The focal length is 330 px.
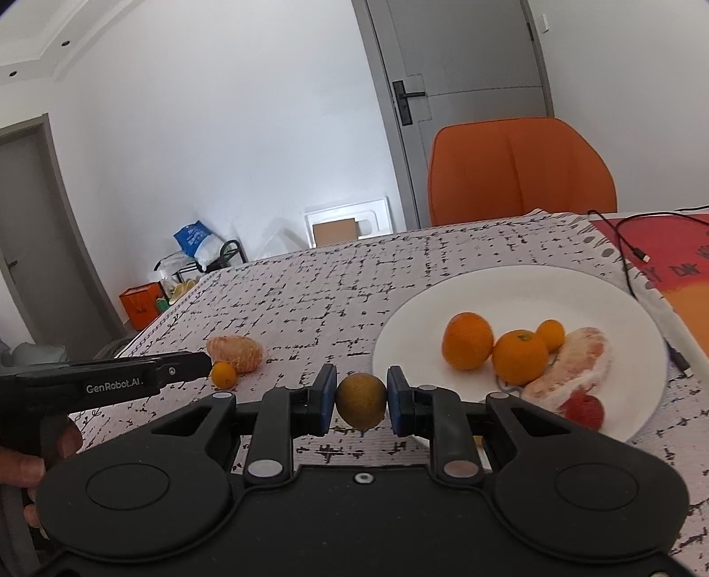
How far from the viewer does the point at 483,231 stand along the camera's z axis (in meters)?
0.460

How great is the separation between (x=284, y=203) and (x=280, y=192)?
0.068 metres

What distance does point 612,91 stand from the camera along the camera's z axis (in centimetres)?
73.9

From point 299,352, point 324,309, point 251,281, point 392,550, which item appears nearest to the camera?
point 392,550

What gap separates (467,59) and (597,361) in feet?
5.436

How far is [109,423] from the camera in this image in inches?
10.44

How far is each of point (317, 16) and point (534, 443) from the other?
1.909 metres

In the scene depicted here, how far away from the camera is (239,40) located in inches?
55.25

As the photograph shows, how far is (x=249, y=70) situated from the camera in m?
1.490

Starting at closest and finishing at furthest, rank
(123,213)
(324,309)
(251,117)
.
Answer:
(324,309), (251,117), (123,213)

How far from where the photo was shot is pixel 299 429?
92 millimetres

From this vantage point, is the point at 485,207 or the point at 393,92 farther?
the point at 393,92

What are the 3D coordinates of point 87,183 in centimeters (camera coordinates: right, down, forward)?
(-216.0, -85.1, 194.8)

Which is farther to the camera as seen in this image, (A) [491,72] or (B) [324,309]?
(A) [491,72]

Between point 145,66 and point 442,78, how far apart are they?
6.113ft

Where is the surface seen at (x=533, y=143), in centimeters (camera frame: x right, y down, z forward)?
(42.9, -35.2, 67.1)

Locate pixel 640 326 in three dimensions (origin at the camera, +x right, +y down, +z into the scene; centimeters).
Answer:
(20.0, 2.6, 16.9)

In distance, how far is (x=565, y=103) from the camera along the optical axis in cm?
113.7

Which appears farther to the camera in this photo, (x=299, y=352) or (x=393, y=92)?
(x=393, y=92)

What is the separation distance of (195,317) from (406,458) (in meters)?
0.386

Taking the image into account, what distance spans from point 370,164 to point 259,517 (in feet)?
5.717

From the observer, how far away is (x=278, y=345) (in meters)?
0.331

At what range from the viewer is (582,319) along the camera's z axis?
0.219 metres
